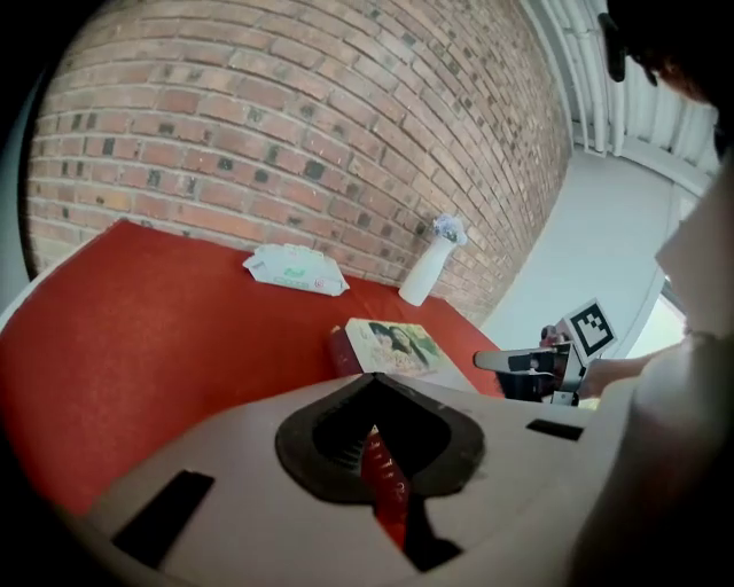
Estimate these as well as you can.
which is deeper the point at (419,320) or the point at (504,224) Answer: The point at (504,224)
Looking at this photo, what's the depth of the point at (483,243), in cm? Answer: 76.9cm
Does the gap between the lens and the point at (344,298) exceed 26cm? Answer: Yes
Which is at less depth: the point at (266,298) or the point at (380,170)? Answer: The point at (266,298)
Is the point at (343,220) more than 22cm from where the picture was taken? Answer: Yes
